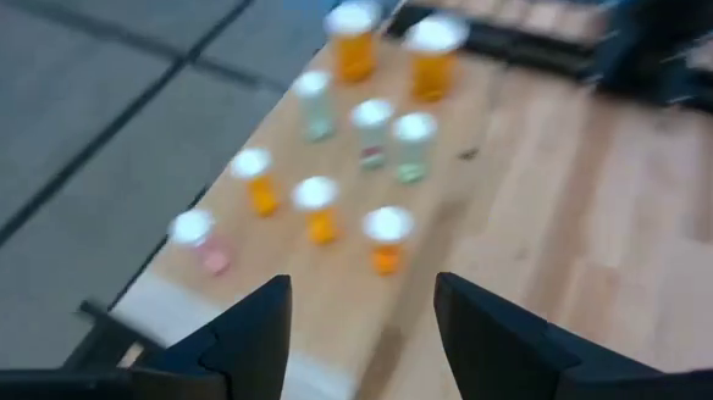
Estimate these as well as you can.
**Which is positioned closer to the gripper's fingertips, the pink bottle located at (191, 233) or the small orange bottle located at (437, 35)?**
the pink bottle

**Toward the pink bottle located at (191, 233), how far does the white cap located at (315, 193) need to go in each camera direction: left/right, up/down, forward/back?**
8.8 cm left, then 2.9 cm down, then 0.4 cm back

